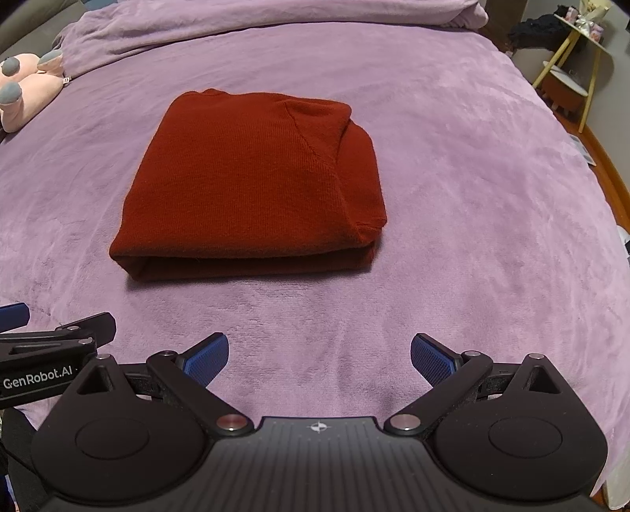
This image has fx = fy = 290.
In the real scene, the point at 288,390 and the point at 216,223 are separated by 13.8 cm, point to point.
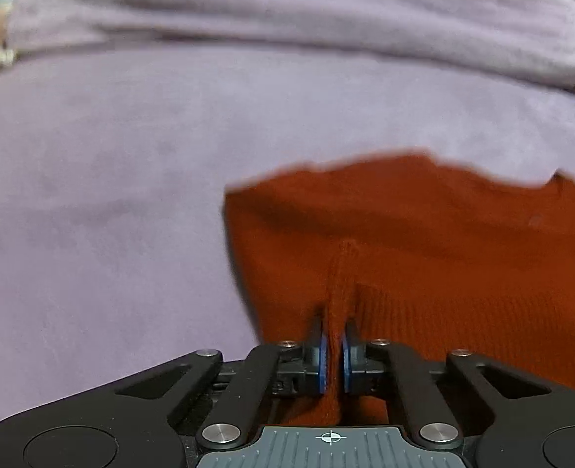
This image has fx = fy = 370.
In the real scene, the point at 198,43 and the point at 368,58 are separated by 27.5 cm, point to point.
